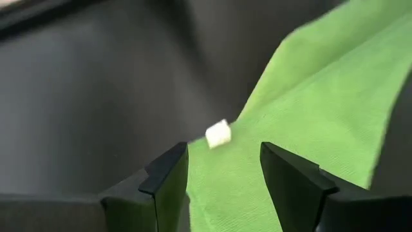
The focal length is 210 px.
Work out how far the gripper fingertips are from the small white tag at (x=218, y=134). (in cm) No need to be exact.

10 cm

